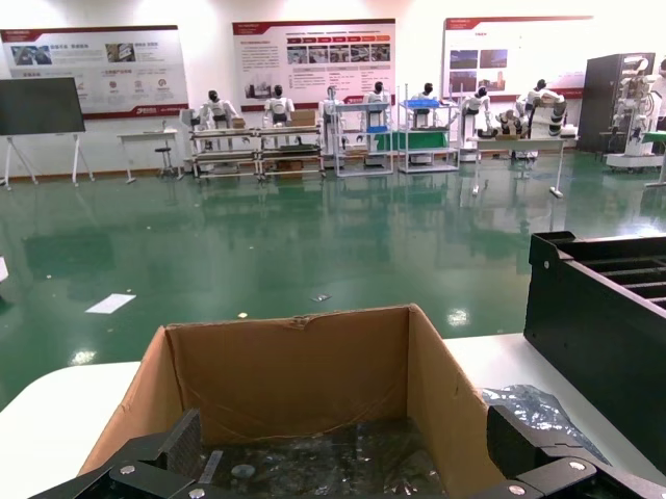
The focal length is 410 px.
* **the surface at 235,27 to the surface at 242,213 dist (meters):** 3.70
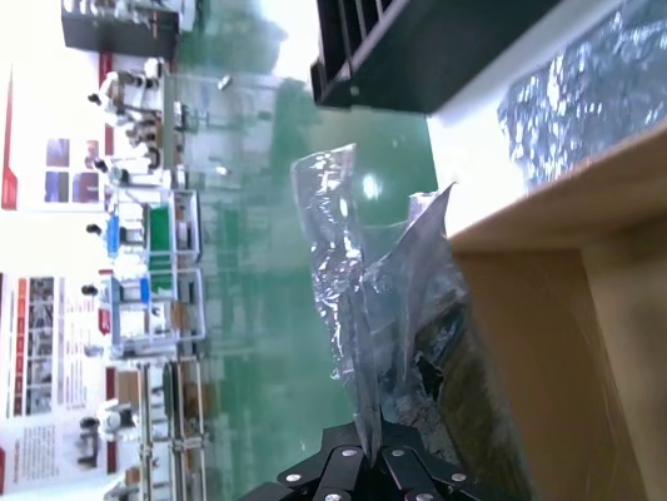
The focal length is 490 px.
* **the surface at 627,216 to the surface at 33,147 dist (meters):** 8.25
